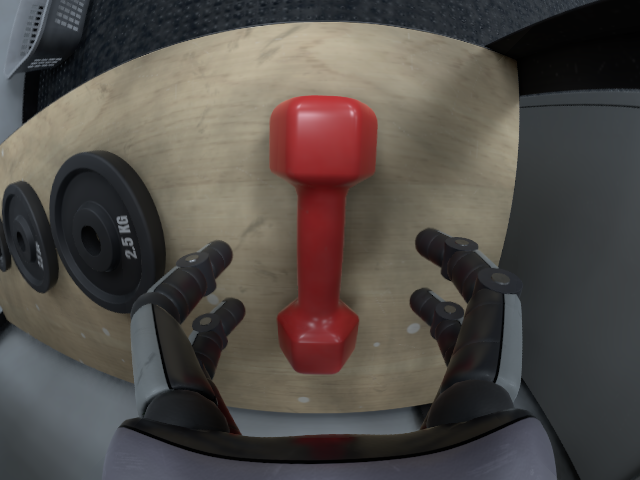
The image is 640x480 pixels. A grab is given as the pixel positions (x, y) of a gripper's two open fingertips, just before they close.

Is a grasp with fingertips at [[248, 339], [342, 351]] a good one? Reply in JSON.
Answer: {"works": false, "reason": "slips"}

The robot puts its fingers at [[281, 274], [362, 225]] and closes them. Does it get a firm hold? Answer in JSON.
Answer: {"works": true}

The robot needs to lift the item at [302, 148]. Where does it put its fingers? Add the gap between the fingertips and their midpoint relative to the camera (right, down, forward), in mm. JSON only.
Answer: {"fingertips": [[284, 238], [356, 240]], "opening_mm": 50, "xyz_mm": [0, 0, 175]}

